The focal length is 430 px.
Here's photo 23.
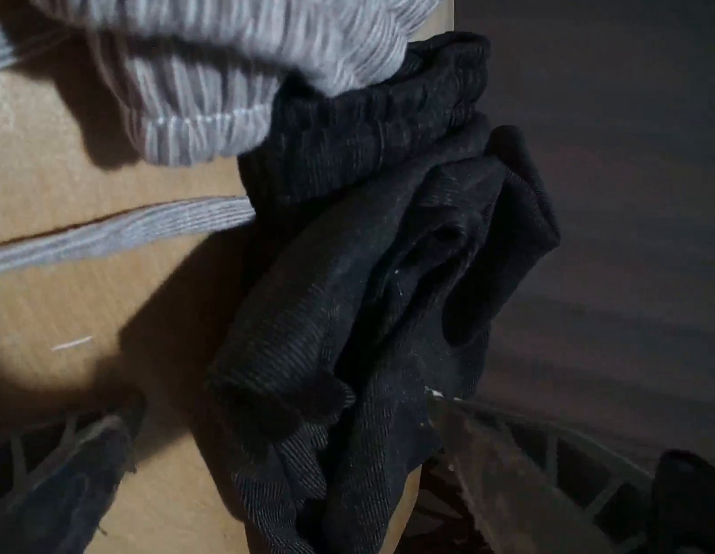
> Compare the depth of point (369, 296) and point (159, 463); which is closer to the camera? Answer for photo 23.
Point (159, 463).
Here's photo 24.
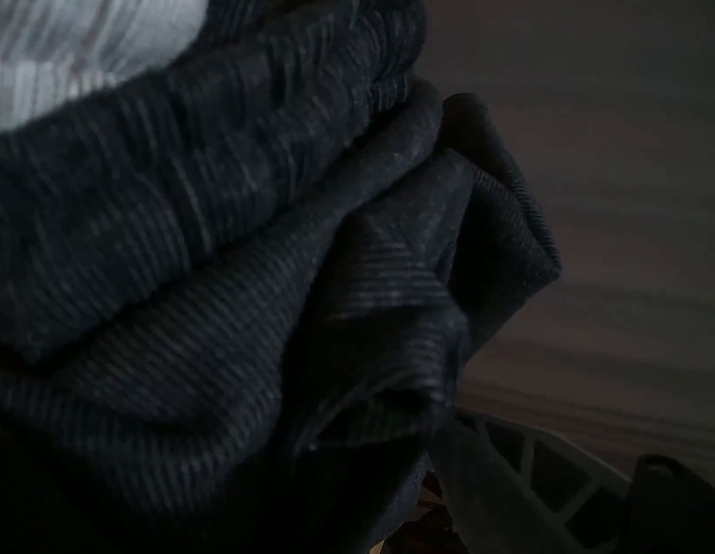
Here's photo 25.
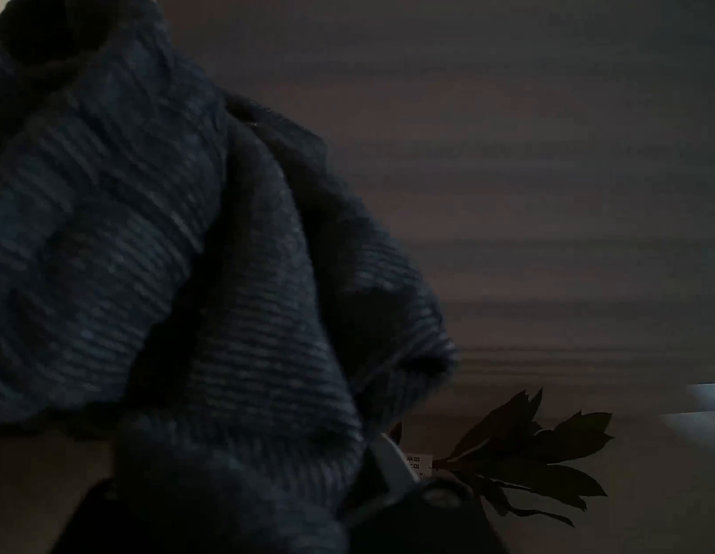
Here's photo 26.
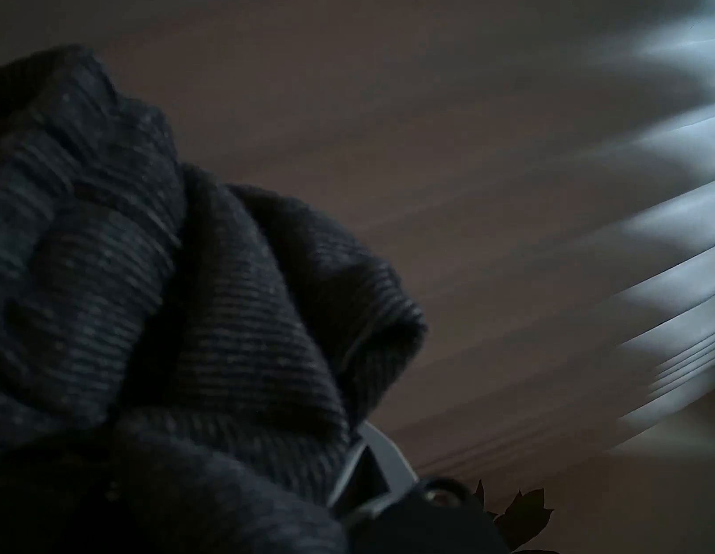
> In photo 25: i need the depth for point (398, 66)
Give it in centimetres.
Approx. 73.3 centimetres.
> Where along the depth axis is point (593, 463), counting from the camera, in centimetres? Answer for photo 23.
Approx. 7.5 centimetres.
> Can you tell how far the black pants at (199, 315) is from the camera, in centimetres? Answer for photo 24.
Approx. 5.9 centimetres.
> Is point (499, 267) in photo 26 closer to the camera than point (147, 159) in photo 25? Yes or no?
No.
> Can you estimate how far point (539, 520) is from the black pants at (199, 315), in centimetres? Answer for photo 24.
Approx. 6.5 centimetres.
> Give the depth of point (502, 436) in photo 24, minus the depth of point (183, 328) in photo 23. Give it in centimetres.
-3.3 centimetres.
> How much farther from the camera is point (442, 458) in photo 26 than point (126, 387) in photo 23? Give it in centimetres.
117.3 centimetres.
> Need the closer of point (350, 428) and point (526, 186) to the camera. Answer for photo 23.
Point (350, 428).
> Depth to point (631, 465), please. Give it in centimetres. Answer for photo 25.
Approx. 142.2 centimetres.
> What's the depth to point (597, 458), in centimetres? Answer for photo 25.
Approx. 143.8 centimetres.
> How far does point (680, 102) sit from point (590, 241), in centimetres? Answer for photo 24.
Approx. 28.7 centimetres.
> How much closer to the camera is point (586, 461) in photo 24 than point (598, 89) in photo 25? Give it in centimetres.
67.9 centimetres.
